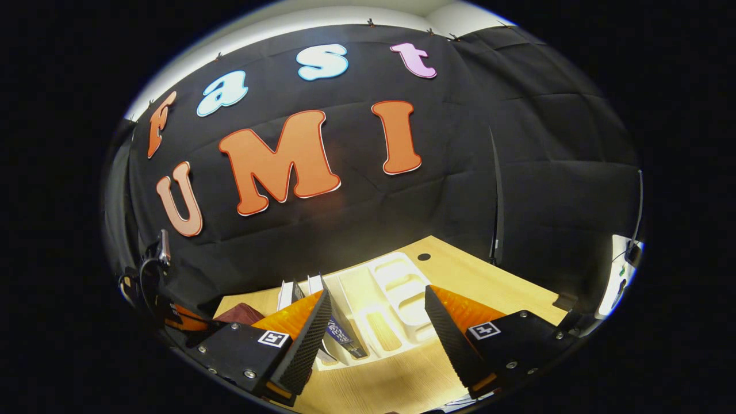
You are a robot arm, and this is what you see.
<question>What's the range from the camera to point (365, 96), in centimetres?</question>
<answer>about 48.2 cm</answer>
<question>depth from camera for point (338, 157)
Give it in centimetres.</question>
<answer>about 53.2 cm</answer>
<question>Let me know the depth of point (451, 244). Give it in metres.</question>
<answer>about 0.847 m</answer>
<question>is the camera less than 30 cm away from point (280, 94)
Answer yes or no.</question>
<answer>no</answer>
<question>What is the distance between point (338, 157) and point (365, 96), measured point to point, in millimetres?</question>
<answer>about 250 mm</answer>
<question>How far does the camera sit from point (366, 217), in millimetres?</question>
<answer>about 656 mm</answer>
